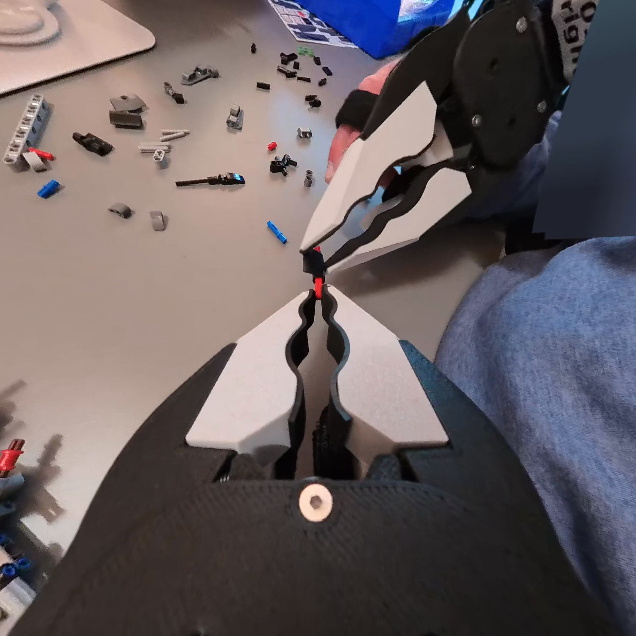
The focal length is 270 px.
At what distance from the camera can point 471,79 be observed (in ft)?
0.442

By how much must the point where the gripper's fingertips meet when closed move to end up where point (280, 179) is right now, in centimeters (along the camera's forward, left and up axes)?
(11.5, 3.8, 12.3)

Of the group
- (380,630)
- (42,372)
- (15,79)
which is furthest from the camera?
(15,79)

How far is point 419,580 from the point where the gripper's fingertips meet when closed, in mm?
125

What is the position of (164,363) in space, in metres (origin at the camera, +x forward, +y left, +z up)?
(0.170, 0.098, -0.029)

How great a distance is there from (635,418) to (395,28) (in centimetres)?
54.6

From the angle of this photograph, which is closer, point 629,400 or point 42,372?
point 629,400

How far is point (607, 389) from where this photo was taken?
0.407 ft

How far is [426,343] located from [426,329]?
1.4 centimetres

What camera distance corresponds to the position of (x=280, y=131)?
0.299 m

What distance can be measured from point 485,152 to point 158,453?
202mm

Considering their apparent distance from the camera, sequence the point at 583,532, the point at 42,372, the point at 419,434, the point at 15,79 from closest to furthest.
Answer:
the point at 419,434 → the point at 583,532 → the point at 42,372 → the point at 15,79

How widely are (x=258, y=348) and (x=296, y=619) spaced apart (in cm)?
6.5

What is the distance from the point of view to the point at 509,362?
0.163 metres

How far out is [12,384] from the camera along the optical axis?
5.78 inches

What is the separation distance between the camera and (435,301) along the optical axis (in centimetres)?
24.8

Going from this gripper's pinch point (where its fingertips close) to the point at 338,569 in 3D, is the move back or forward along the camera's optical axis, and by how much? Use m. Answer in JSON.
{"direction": "back", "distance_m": 0.110}

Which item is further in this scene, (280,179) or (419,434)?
(280,179)

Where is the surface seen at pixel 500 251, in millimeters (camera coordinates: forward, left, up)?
(303, -207, 76)

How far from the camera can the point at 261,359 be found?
0.087 metres

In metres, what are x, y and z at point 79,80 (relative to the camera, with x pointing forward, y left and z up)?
(0.256, 0.229, 0.228)

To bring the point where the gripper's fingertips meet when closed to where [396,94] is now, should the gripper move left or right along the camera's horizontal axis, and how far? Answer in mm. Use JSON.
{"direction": "right", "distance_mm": 39}

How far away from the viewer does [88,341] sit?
165 millimetres

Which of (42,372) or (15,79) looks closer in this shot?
(42,372)

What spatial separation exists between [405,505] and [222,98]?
1.297 ft

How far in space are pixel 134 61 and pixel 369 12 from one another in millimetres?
348

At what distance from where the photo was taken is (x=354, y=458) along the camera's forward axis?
17.1 cm
